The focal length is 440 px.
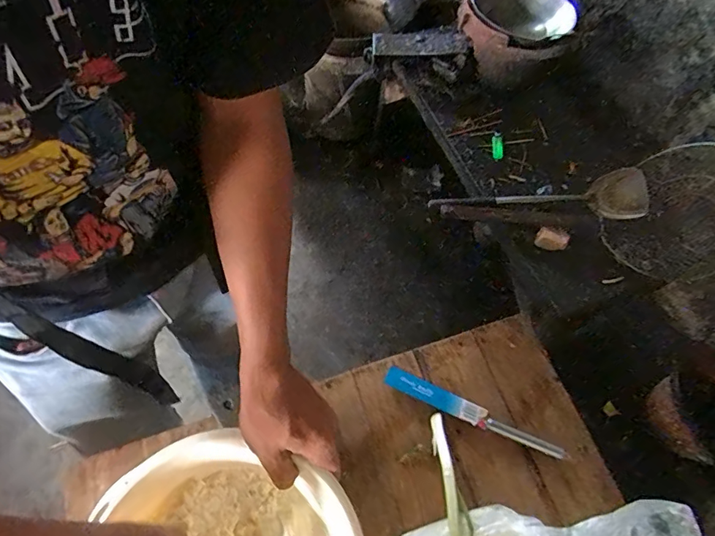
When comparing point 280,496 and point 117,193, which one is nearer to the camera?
point 117,193

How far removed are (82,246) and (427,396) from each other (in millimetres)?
411

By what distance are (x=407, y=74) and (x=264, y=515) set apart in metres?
1.157

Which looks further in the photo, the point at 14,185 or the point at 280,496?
the point at 280,496

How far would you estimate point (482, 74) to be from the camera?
3.781 ft

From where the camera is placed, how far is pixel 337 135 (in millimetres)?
1539

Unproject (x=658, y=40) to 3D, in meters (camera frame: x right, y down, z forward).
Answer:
(0.787, -0.595, 1.167)

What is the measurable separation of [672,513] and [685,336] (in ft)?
3.503

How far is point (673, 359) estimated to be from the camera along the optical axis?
125.1 cm

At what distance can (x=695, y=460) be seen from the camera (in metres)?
1.219

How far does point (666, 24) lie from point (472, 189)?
66.2 centimetres

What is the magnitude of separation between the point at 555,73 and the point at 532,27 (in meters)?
0.319

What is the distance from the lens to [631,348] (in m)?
1.336

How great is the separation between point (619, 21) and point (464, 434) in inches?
52.84

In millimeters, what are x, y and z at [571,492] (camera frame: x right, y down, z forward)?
(246, 258, 519)

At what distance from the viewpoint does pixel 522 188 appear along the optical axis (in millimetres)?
1071

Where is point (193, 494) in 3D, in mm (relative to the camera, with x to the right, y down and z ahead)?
(-168, 231, 454)

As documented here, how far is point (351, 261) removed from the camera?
1.400 metres

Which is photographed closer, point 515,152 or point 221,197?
point 221,197

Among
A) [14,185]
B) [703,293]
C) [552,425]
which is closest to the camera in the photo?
[14,185]

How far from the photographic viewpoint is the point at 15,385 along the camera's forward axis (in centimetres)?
49.9

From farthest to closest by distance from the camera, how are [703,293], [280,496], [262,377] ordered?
[703,293] > [280,496] > [262,377]

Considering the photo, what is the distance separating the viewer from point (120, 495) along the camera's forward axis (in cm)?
40.4
